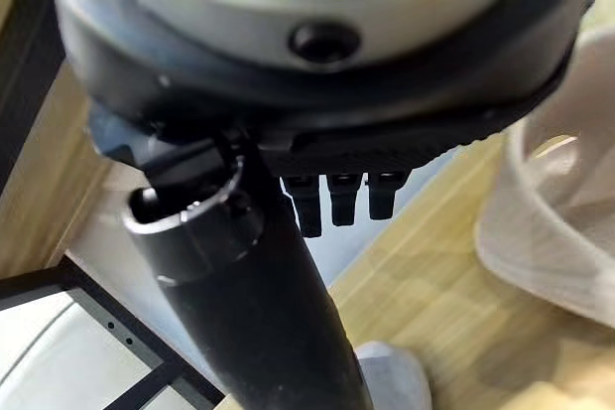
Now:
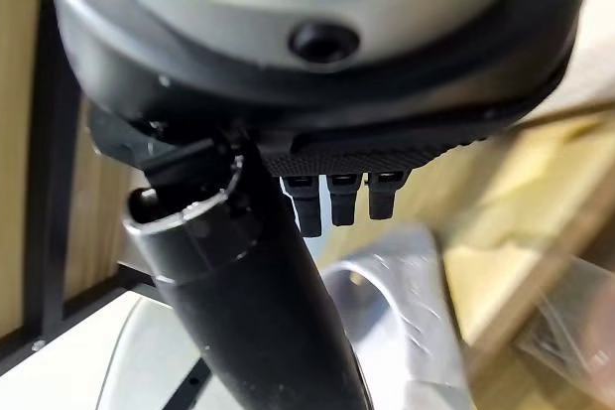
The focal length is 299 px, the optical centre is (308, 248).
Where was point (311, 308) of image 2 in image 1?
on the gripper
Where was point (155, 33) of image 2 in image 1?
on the gripper
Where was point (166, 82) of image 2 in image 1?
on the gripper
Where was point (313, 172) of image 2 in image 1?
on the gripper
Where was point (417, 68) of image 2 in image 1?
on the gripper
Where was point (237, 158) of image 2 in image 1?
on the gripper
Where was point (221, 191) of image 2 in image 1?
on the gripper
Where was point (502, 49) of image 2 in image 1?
on the gripper
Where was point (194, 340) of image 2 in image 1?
on the gripper
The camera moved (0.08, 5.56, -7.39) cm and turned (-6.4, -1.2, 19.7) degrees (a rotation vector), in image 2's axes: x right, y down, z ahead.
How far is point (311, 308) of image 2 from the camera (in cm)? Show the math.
In image 1: it moves with the camera, so can't triangulate
Depth ≈ 6.3 cm
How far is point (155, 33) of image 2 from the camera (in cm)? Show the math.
In image 1: it moves with the camera, so can't triangulate
Depth ≈ 4.0 cm
